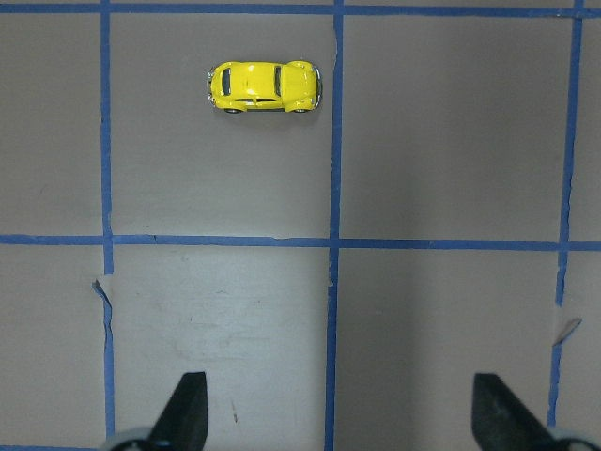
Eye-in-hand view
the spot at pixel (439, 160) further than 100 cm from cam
No.
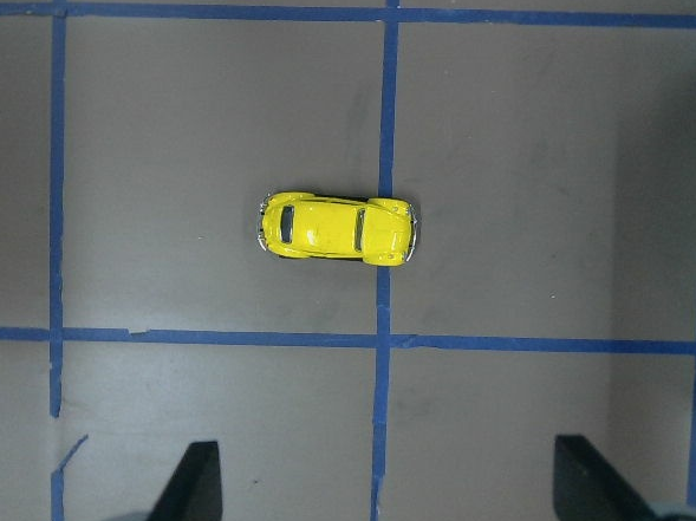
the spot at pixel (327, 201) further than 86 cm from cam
No.
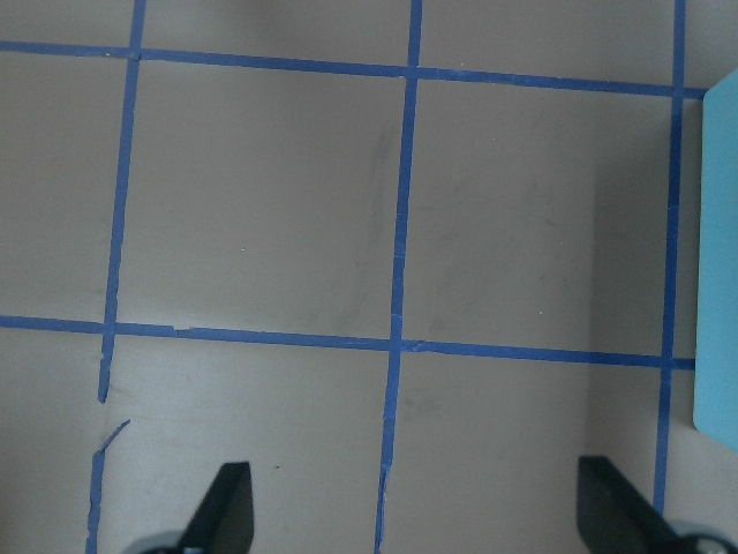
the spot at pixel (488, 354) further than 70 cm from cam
No.
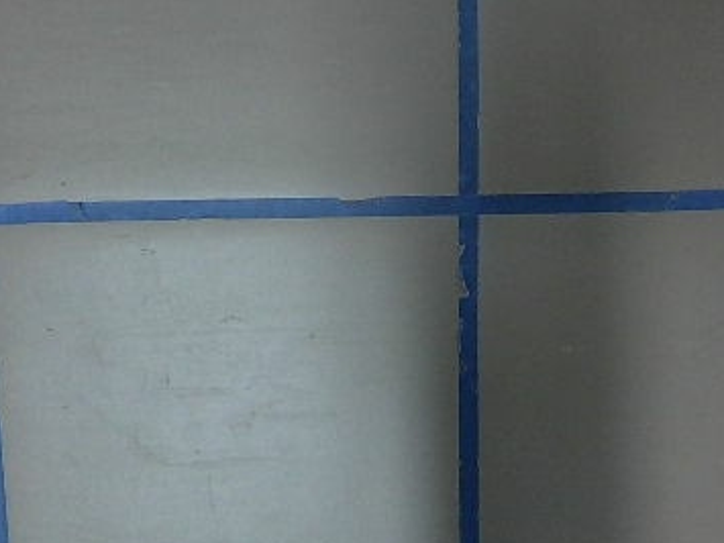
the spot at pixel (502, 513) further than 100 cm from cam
No.
